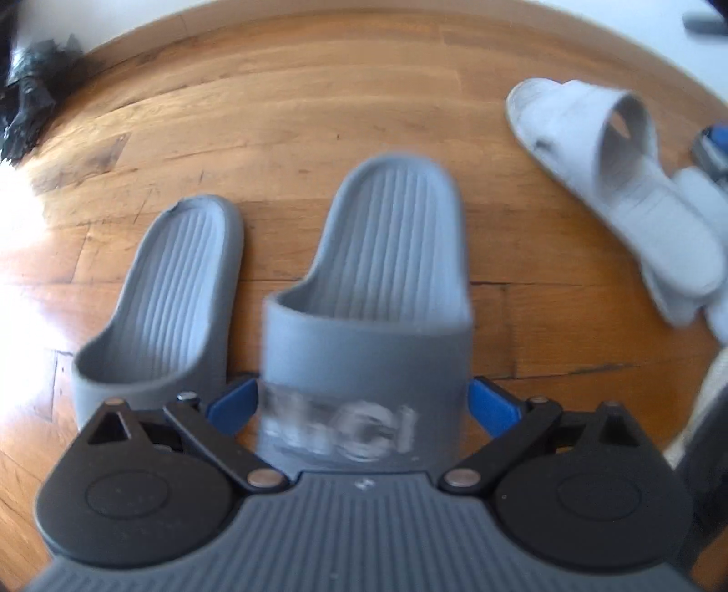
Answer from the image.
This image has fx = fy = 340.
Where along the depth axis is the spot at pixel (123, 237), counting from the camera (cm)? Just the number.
24.8
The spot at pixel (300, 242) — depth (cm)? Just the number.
24.6
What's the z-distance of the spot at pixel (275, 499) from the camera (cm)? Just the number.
5.1
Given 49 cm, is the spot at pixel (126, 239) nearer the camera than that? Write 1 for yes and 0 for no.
1
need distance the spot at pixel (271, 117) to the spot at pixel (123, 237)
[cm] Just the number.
18.4
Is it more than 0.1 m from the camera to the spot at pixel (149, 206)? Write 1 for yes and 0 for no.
1
